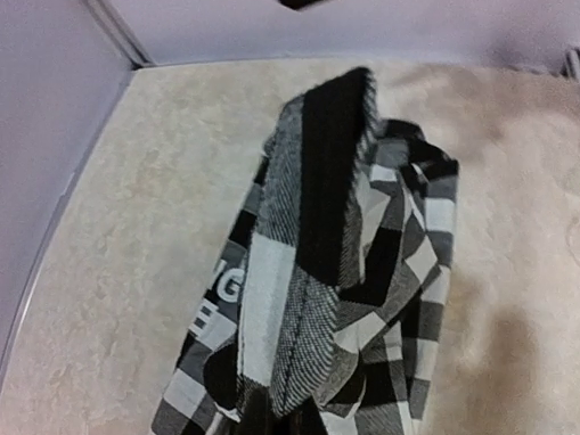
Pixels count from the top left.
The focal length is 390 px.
### please estimate depth for the shirt @ (317, 245)
Around 7.9 cm

### From this vantage point, how far off is point (520, 84)?
Around 40.9 cm

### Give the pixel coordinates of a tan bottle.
I don't see a tan bottle.

